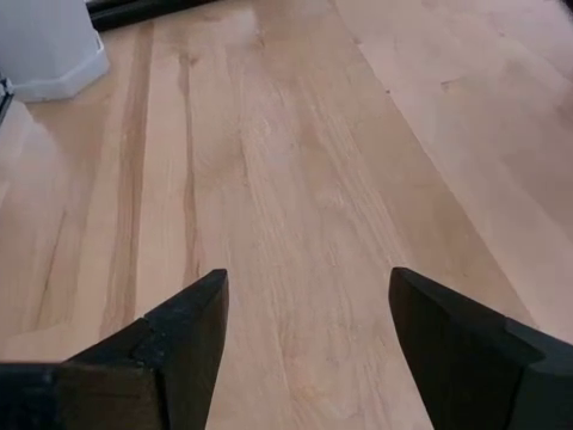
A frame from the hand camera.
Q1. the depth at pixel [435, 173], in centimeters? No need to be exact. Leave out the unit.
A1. 29

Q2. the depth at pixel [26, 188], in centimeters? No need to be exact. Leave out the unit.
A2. 36

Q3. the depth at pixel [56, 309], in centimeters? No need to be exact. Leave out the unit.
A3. 27

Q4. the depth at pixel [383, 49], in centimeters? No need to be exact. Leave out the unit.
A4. 40

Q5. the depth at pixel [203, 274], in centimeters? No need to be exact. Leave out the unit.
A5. 27

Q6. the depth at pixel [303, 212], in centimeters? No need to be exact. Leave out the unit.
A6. 29

